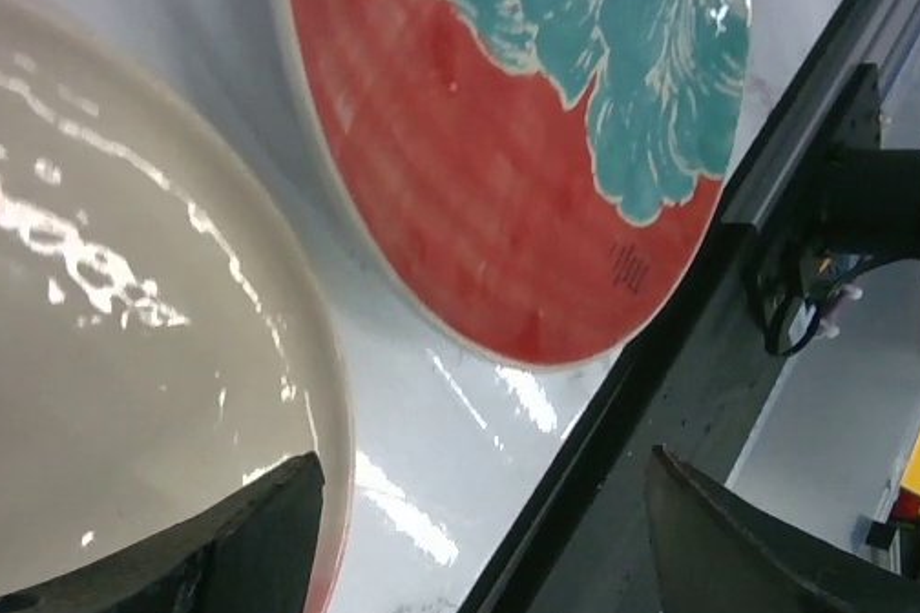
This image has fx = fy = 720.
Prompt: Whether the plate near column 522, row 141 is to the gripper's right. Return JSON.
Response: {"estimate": true}

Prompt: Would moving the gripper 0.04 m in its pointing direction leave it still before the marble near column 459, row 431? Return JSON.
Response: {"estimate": true}

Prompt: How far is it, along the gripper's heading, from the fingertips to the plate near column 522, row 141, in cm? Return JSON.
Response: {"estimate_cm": 11.6}

